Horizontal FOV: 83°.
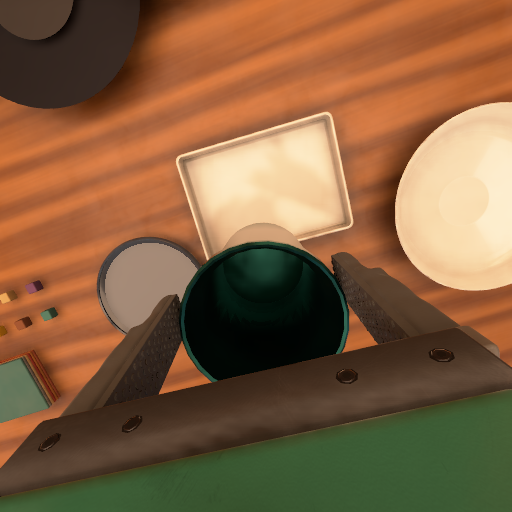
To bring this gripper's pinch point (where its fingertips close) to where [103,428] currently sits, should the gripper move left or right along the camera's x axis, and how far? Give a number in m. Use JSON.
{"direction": "left", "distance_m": 0.037}

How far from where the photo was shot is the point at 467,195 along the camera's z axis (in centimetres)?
41.8

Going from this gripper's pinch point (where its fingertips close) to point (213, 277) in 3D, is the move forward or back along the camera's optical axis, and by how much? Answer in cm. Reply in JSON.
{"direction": "forward", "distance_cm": 5.3}

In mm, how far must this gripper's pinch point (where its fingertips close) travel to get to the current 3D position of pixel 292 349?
58

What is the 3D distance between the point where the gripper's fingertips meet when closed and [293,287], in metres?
0.128

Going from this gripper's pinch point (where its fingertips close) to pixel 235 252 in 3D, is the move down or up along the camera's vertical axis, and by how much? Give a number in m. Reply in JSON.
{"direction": "up", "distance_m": 0.025}

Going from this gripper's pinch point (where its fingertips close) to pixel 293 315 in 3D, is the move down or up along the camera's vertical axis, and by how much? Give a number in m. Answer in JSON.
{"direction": "down", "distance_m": 0.030}

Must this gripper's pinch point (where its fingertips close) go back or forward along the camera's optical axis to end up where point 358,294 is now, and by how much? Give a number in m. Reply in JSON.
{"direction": "back", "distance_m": 0.052}

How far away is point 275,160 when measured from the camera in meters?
0.417

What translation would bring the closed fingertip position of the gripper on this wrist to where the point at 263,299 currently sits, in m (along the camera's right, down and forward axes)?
(0.007, 0.024, 0.125)

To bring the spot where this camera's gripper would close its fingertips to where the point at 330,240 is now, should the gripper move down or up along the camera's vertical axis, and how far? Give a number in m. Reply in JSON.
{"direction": "up", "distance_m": 0.047}

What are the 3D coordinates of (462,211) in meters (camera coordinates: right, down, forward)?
(0.304, -0.066, 0.423)

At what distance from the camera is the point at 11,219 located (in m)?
0.451

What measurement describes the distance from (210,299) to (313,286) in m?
0.085

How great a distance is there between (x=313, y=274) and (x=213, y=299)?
0.084 metres

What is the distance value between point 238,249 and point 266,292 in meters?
0.157

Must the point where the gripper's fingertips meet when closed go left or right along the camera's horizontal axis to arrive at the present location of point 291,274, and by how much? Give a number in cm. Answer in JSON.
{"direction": "right", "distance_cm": 3.7}

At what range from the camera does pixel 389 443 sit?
4.6 centimetres

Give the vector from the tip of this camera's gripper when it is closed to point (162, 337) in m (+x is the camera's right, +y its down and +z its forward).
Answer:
(-0.049, 0.019, -0.037)

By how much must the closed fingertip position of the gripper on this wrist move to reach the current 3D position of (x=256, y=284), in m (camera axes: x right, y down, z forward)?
(0.000, 0.008, 0.121)
